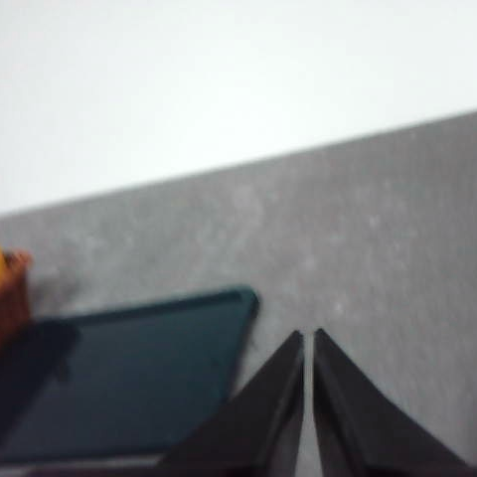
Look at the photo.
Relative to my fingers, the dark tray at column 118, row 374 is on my left.
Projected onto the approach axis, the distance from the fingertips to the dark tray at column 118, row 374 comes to 20.0 centimetres.
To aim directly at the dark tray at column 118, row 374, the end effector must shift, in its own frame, down.
